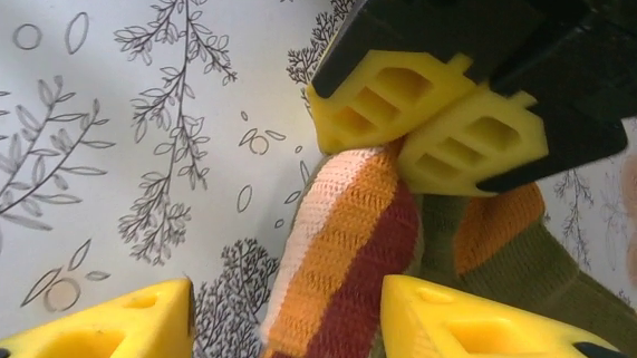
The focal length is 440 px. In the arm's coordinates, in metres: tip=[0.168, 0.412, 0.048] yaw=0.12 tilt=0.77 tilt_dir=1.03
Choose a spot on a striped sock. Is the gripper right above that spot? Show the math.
Striped sock: at (353, 255)
Spot straight below the gripper: (224, 275)
Error right in the picture: about 0.017 m
Error up in the picture: about 0.008 m
Picture right, in the arm's axes = (cos(yaw), sin(yaw)) = (cos(0.12), sin(0.12)) = (0.993, 0.120)
Picture up, in the arm's axes = (-sin(yaw), cos(yaw)) = (-0.120, 0.993)
Move = error right * picture right + error up * picture up = 0.017 * (0.993, 0.120) + 0.008 * (-0.120, 0.993) = (0.016, 0.010) m
Goal = tip + move = (0.168, 0.412) + (0.016, 0.010) = (0.184, 0.422) m
Length of the move = sqrt(0.016^2 + 0.010^2) = 0.019 m
Lined up (within 0.02 m)? 0.019 < 0.02, so yes
